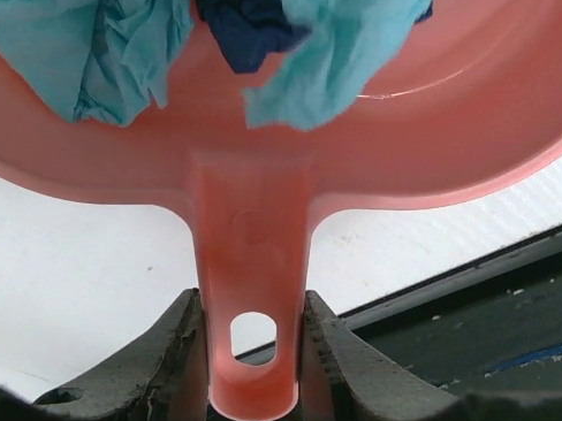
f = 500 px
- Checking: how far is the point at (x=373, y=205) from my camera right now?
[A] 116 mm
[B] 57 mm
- A
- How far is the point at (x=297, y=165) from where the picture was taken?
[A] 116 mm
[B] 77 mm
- A
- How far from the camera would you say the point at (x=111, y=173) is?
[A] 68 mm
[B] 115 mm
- B
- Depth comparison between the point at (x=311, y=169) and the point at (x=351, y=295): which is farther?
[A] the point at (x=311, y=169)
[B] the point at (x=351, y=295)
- B
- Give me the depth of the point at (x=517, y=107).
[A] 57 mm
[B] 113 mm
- B
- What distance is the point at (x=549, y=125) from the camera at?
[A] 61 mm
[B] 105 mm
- B
